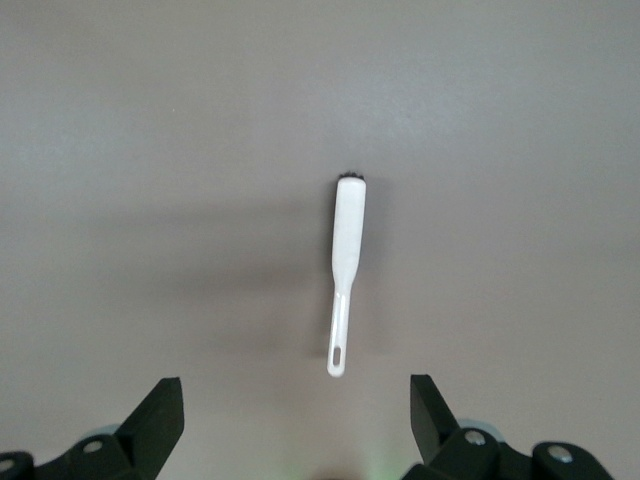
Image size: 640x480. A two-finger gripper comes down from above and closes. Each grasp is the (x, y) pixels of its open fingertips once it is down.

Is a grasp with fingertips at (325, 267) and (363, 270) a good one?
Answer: Yes

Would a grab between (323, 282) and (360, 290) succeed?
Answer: Yes

